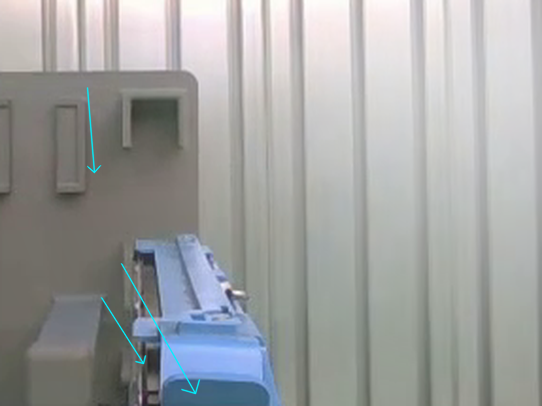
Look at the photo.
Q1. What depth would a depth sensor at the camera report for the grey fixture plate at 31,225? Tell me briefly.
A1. Looks like 452 mm.

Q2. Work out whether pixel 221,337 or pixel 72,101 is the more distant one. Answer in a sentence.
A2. I think pixel 72,101.

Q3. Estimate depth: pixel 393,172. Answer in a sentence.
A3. The camera is 502 mm from pixel 393,172.

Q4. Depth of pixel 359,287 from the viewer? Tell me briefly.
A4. Maybe 505 mm.

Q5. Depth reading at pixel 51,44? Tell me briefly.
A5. About 454 mm from the camera.

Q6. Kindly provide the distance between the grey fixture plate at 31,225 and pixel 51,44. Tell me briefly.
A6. Roughly 115 mm.

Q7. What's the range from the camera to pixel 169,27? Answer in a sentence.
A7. That's 467 mm.

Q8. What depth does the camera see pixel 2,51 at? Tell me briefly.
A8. Roughly 448 mm.

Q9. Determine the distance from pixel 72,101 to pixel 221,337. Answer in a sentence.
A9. They're about 349 mm apart.

